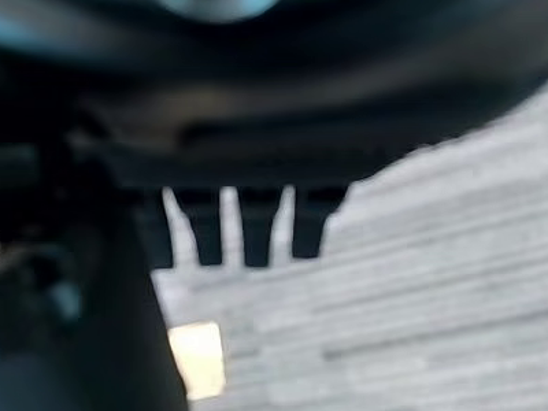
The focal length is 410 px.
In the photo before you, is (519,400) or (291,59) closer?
(291,59)

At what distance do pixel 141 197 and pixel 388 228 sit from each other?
0.600 metres

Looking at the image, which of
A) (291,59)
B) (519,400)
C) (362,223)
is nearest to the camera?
(291,59)

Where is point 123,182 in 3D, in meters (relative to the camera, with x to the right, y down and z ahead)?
(-0.025, -0.004, 0.069)

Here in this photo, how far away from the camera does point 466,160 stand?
2.180 ft

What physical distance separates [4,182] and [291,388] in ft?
1.974

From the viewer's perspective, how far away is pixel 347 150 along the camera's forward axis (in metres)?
0.067

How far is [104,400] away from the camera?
0.070 meters

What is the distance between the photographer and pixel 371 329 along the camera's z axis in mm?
597

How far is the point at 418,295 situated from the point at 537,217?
7.79 inches

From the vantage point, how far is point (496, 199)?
0.632 m

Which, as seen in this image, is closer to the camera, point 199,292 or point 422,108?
point 422,108

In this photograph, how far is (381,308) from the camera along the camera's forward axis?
606 mm

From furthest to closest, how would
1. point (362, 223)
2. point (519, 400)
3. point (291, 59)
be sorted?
1. point (362, 223)
2. point (519, 400)
3. point (291, 59)

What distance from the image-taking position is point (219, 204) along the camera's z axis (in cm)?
10.4

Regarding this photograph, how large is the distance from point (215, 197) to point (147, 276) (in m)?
0.027

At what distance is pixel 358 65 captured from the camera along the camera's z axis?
55 millimetres

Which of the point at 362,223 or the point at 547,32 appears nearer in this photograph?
the point at 547,32

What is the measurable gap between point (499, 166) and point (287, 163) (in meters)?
0.668

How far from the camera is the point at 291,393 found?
0.586 metres

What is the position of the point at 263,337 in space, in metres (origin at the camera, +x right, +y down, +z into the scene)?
(-0.016, 0.209, 0.629)

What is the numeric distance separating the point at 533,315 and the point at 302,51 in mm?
640

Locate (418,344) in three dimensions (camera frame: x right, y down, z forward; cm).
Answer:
(20.6, 19.9, 57.8)
